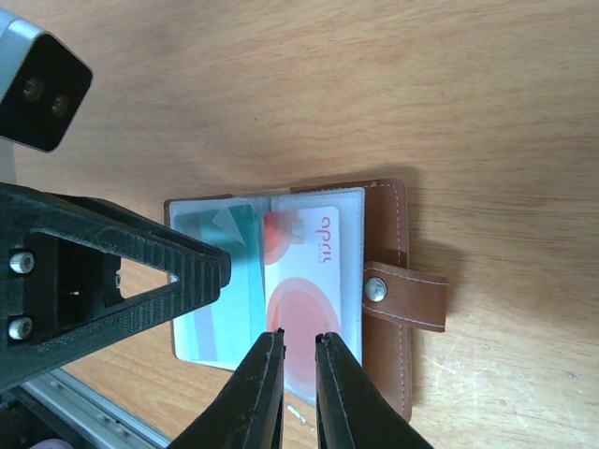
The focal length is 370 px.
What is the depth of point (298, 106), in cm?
18.8
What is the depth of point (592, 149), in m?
0.124
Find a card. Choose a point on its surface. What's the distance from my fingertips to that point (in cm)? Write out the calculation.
Where the fingertips would meet: at (299, 352), depth ≈ 9.5 cm
Card: at (302, 256), depth ≈ 16.6 cm
Ahead = object depth - fingertip depth = 16.6 - 9.5 = 7.1 cm
Right of the fingertips ≈ 0.2 cm
Down from the fingertips ≈ -1.8 cm
Total distance = √(ahead² + right² + down²) = √(7.1² + 0.2² + (-1.8)²) = 7.3 cm
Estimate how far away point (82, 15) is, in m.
0.300
